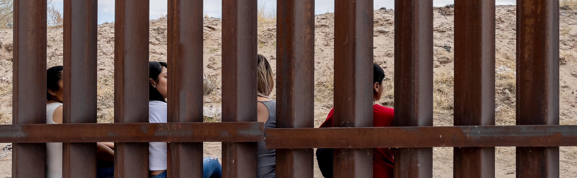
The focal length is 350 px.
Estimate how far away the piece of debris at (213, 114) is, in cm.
623.8
